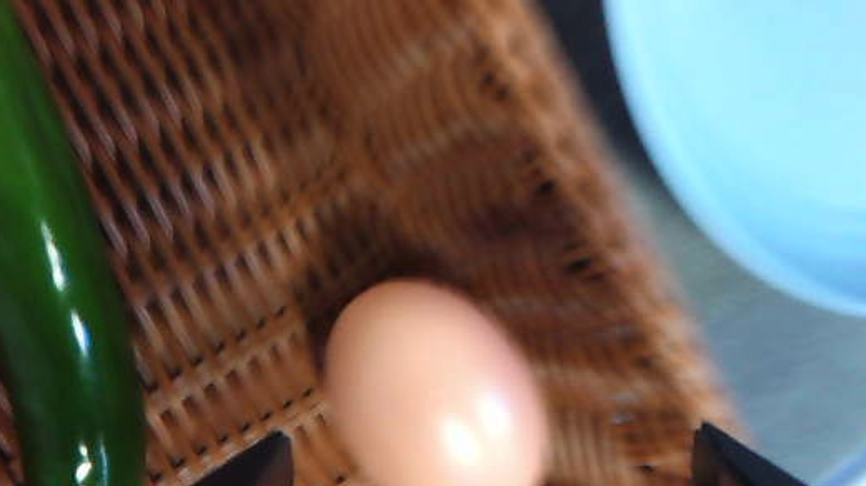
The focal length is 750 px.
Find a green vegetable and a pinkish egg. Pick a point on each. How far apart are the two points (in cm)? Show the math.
Green vegetable: pixel (42, 285), depth ≈ 14.1 cm
Pinkish egg: pixel (437, 403), depth ≈ 15.9 cm
Offset in the image plane ≈ 7.6 cm
Depth offset = 15.9 - 14.1 = 1.8 cm
Total distance = √(offset in the image plane² + depth offset²) = √(7.6² + 1.8²) = 7.8 cm
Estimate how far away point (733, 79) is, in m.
0.242
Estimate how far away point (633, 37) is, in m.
0.224
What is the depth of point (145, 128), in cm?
17.4
